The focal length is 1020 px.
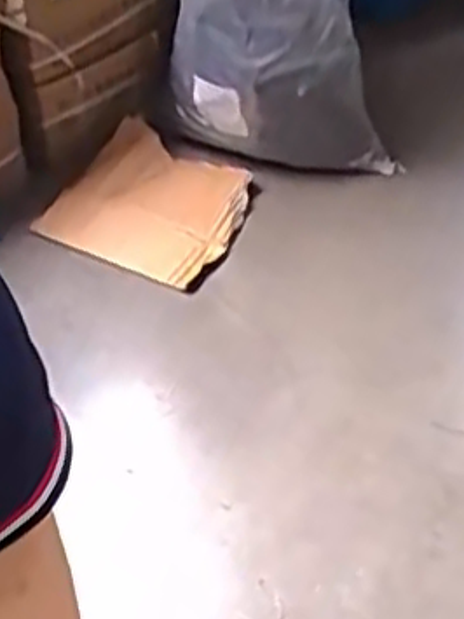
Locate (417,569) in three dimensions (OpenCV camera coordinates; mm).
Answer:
(219, 306, 1196)

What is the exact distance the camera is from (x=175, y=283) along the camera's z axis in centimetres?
164.4

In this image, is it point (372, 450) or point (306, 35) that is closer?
point (372, 450)

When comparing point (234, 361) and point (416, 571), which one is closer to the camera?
point (416, 571)

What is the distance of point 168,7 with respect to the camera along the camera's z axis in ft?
5.912

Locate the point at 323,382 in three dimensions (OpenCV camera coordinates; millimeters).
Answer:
(132, 106, 1470)

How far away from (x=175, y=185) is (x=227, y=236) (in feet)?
0.549

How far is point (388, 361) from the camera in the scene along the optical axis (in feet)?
4.814

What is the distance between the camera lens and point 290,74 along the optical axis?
5.941 ft

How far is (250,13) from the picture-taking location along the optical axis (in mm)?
1625

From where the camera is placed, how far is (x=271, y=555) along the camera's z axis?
4.114 feet

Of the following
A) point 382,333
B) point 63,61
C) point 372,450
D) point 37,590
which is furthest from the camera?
point 63,61

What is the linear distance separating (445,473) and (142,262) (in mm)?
643

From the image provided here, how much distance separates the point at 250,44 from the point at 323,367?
53.2 centimetres

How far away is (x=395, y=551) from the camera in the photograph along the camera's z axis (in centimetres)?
122.9

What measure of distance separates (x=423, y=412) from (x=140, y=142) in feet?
2.504

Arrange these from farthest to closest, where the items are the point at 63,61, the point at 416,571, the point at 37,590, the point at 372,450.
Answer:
the point at 63,61 → the point at 372,450 → the point at 416,571 → the point at 37,590

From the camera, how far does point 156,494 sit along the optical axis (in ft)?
4.388

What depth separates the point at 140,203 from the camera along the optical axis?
180.4 cm

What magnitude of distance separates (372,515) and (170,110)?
912mm

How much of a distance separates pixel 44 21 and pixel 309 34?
0.441 meters

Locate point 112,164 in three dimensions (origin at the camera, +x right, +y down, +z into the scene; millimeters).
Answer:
(-217, -262, 1862)

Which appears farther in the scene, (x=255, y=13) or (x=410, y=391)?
(x=255, y=13)
